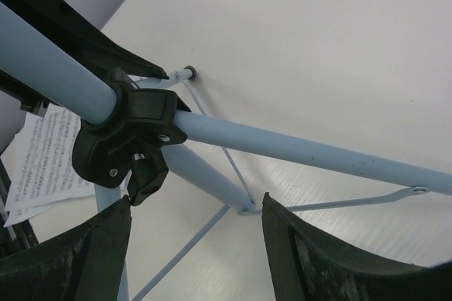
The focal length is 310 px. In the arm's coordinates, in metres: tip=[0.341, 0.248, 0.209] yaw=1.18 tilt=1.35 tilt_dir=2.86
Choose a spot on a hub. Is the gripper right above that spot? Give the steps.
Hub: pixel (129, 140)
Going straight down, the gripper lands at: (288, 259)
Gap right in the image ≈ -0.019 m
Gap up in the image ≈ 0.026 m
Image right, in the arm's axes = (cos(yaw), sin(yaw)) = (cos(1.18), sin(1.18)) = (0.381, 0.925)
Image up, in the arm's axes = (-sin(yaw), cos(yaw)) = (-0.925, 0.381)
Move = gap right * image right + gap up * image up = -0.019 * (0.381, 0.925) + 0.026 * (-0.925, 0.381) = (-0.031, -0.008) m
Target = tip + move = (0.341, 0.248) + (-0.031, -0.008) = (0.310, 0.240) m
Length of the move = sqrt((-0.031)^2 + (-0.008)^2) = 0.032 m
Lined up (within 0.02 m)? 0.032 >= 0.02, so no
